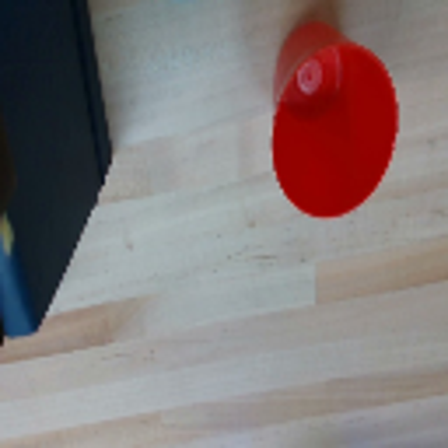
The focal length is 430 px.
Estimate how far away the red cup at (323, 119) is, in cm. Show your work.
Physical size: about 8.7 cm
Edge pixels: (274, 119), (397, 119)
Size in the image = 397 - 274 = 123 px
Distance from the camera = focal length * physical size / size in the image = 430 * 8.7 / 123 = 30.4 cm
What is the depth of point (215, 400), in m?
0.434
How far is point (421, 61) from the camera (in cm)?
32.8
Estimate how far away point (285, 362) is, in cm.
41.7
